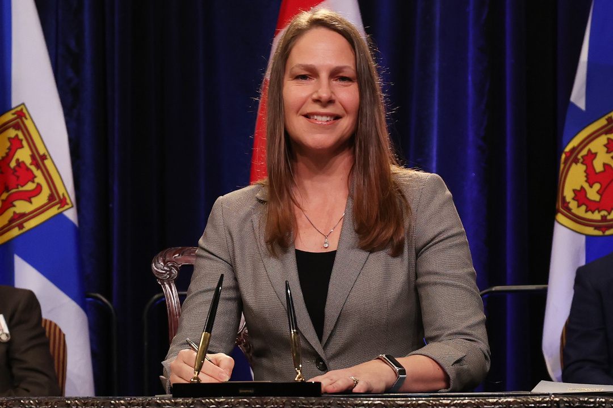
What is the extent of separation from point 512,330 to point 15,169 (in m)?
2.25

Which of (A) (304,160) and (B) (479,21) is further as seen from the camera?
(B) (479,21)

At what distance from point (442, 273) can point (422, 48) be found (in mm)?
3247

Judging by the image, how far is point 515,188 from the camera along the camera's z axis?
567 cm

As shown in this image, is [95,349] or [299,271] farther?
[95,349]

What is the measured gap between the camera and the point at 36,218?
543 cm

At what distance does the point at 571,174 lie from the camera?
521cm

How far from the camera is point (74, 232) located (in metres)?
5.47

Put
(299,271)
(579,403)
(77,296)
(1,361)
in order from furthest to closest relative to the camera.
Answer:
(77,296) > (1,361) > (299,271) > (579,403)

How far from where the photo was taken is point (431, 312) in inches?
110

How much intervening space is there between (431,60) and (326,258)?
3.03m

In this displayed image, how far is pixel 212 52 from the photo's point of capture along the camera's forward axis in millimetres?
6309

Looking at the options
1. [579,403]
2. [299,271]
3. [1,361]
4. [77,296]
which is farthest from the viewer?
[77,296]

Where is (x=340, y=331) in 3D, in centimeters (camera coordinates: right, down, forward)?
(8, 29, 286)

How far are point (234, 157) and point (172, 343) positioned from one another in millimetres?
3311

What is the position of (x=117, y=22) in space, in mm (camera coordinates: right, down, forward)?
(-887, -850, 6008)

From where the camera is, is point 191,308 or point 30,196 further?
point 30,196

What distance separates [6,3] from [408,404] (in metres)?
4.45

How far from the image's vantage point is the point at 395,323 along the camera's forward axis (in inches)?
114

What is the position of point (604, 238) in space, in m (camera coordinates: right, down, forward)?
(1.20, 0.14, 5.16)

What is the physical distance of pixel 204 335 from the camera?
6.48 ft

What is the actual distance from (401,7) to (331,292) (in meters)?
3.41

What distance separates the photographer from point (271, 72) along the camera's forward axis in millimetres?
3369
